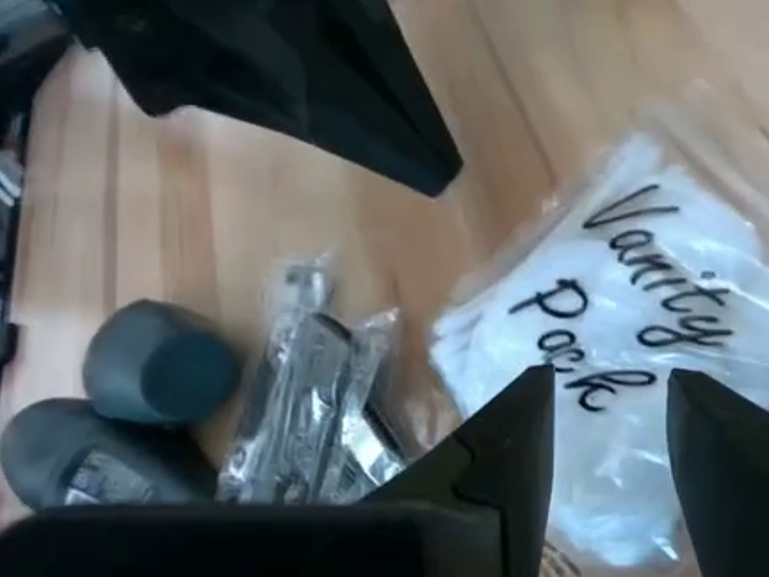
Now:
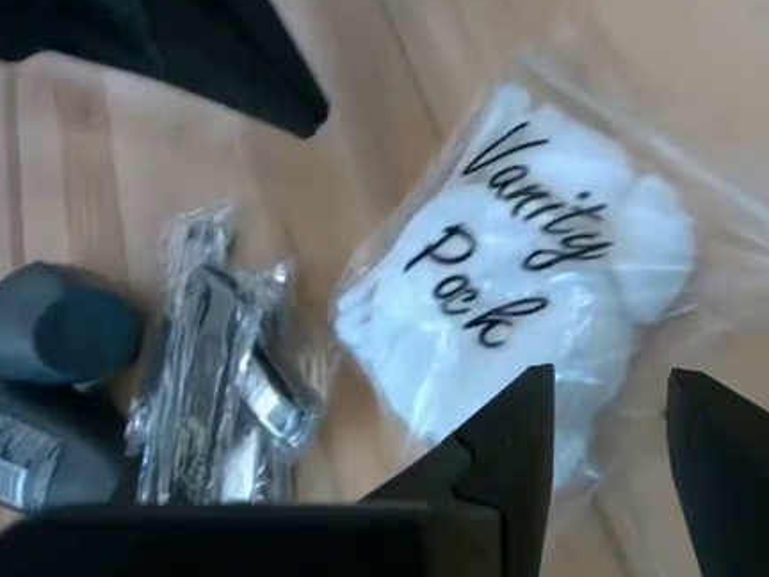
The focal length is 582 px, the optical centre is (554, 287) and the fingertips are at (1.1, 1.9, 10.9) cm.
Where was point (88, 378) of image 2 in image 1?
[181, 420]
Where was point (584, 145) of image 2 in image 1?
[715, 219]
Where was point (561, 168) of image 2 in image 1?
[688, 241]
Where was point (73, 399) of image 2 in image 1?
[166, 440]
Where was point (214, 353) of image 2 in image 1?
[322, 401]
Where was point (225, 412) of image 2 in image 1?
[329, 464]
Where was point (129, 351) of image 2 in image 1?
[222, 395]
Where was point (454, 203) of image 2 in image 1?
[570, 256]
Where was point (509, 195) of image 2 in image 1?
[630, 260]
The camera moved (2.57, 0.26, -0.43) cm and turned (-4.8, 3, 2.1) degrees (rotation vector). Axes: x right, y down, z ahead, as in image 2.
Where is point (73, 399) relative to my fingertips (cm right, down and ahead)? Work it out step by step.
In image 1: (166, 440)
Lens distortion: small
Corrected for the turn = (166, 440) rotated by (4.8, -3, -2.1) degrees = (134, 408)
Shift in x = 134 - 73 = 61 px
Pixels from centre = 134 - 554 = -420 px
Depth = (focal length * move right - pixels from centre * move ahead) / shift = (582 * 2.57 - (-420) * (-0.43)) / 61 = (1495.74 - 180.6) / 61 = 1315.14 / 61 = 21.6 cm
Right of the camera: about -18.1 cm
Down from the camera: about 4.2 cm
Offset = (right, down, depth) - fingertips = (-18.1, 4.2, 21.6) - (1.1, 1.9, 10.9) = (-19.2, 2.3, 10.7) cm
If I closed now, would that point be between the fingertips? no
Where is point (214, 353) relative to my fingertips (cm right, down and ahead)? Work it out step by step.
In image 1: (322, 401)
Lens distortion: small
Corrected for the turn = (322, 401) rotated by (4.8, -3, -2.1) degrees = (293, 362)
Shift in x = 293 - 214 = 79 px
Pixels from centre = 293 - 554 = -261 px
Depth = (focal length * move right - pixels from centre * move ahead) / shift = (582 * 2.57 - (-261) * (-0.43)) / 79 = (1495.74 - 112.23) / 79 = 1383.51 / 79 = 17.5 cm
Right of the camera = (x - centre x) * depth / focal length = (214 - 554) * 17.5 / 582 = -10.2 cm
Down from the camera = (y - centre y) * depth / focal length = (353 - 287) * 17.5 / 582 = 2.0 cm
Offset = (right, down, depth) - fingertips = (-10.2, 2.0, 17.5) - (1.1, 1.9, 10.9) = (-11.3, 0.1, 6.6) cm
If I closed now, would that point be between the fingertips? no
